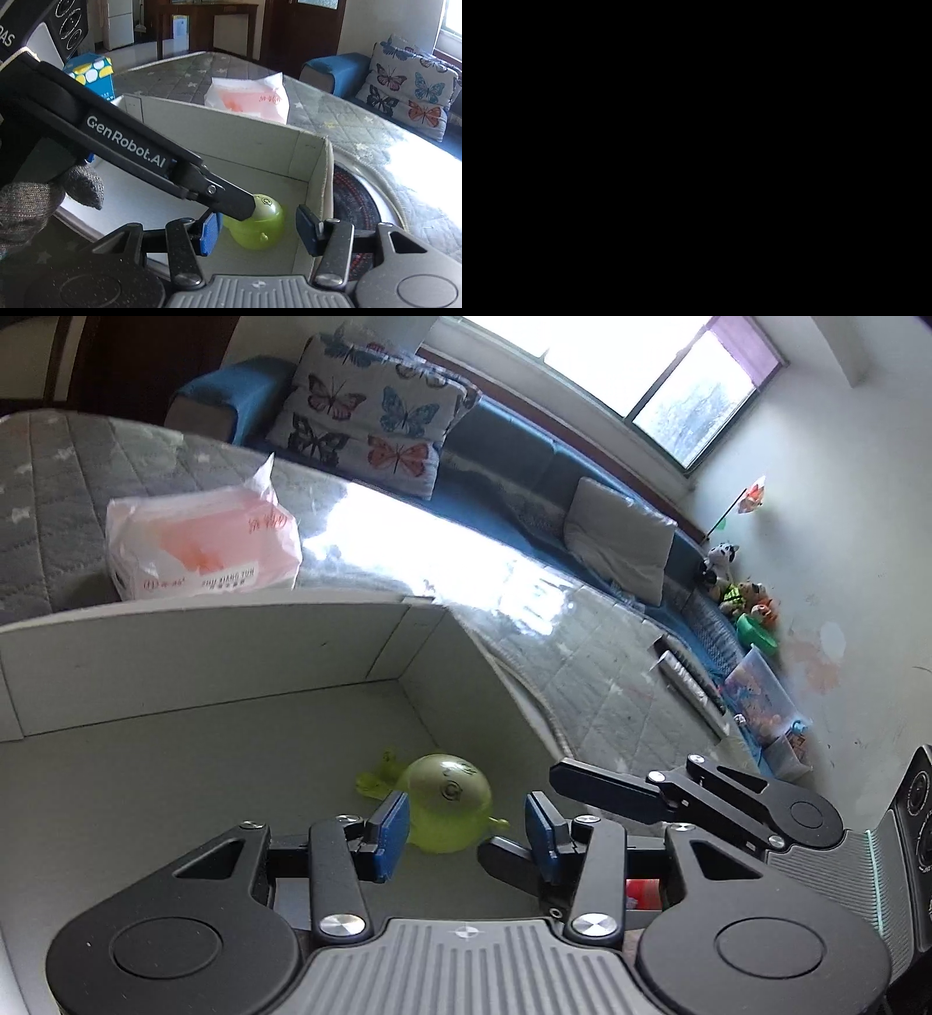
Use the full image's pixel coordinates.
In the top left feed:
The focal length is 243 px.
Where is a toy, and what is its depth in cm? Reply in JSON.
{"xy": [264, 227], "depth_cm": 18.4}
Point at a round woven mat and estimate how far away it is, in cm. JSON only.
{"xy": [356, 199], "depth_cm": 28.6}
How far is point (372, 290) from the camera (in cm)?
4.9
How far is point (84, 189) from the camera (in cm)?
9.7
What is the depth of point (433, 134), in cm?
112.6
